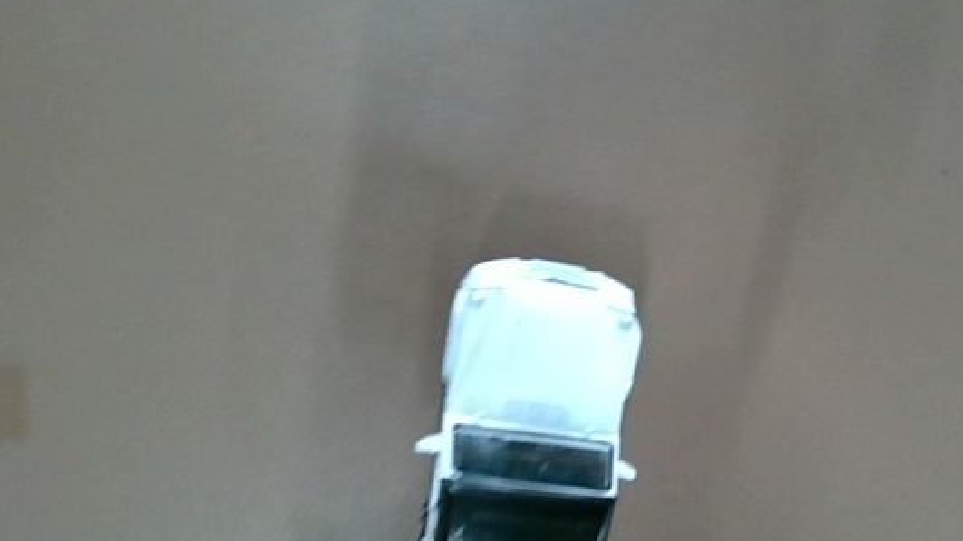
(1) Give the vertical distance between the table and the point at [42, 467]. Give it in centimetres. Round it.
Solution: It's 0 centimeters up.
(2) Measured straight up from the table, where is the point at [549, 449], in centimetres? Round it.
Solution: It's 4 centimeters up.
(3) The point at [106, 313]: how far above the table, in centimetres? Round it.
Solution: It's 0 centimeters up.
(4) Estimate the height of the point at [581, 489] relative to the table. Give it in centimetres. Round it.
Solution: It's 5 centimeters up.
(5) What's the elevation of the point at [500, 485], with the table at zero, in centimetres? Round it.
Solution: It's 5 centimeters up.
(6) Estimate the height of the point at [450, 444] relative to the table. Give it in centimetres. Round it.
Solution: It's 4 centimeters up.
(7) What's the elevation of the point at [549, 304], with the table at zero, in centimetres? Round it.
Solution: Its height is 3 centimeters.
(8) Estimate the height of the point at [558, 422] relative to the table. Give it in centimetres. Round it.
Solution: It's 4 centimeters up.
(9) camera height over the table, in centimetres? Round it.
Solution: It's 20 centimeters up.
